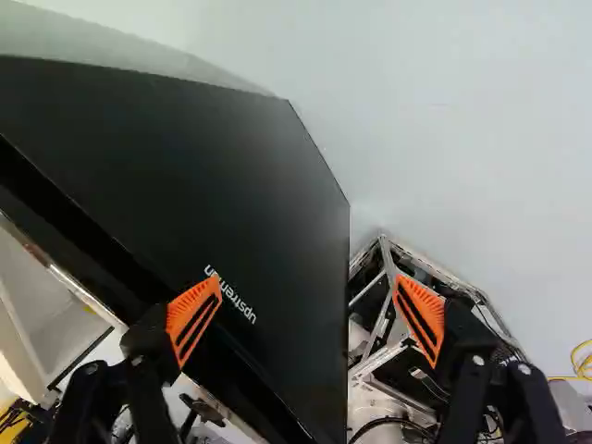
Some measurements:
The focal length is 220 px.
Q: What depth does the camera see point x=553, y=213 at? Tell me briefly.
A: About 78.2 cm.
Q: between point x=341, y=52 and point x=443, y=186 which is further from camera
Tell me briefly.
A: Point x=443, y=186 is deeper.
Q: Compared with point x=78, y=398, is point x=152, y=50 farther from the camera?
A: yes
Q: Point x=415, y=72 is how far from the camera? Tell me briefly.
A: Estimated at 68.3 cm.
